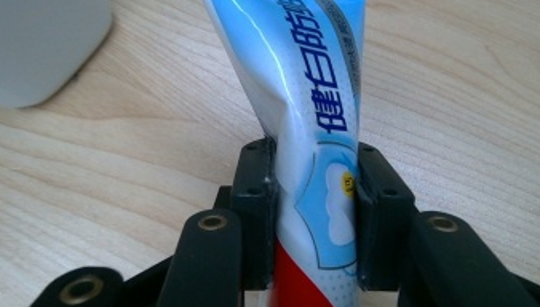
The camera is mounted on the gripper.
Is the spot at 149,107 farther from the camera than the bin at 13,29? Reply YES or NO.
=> YES
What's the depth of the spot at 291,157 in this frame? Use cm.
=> Its depth is about 8.1cm.
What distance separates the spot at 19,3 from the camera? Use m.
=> 0.121m, roughly.
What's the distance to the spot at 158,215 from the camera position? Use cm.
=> About 14.0cm.
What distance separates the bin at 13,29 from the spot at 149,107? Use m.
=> Somewhere around 0.053m.
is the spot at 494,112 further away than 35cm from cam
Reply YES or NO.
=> NO
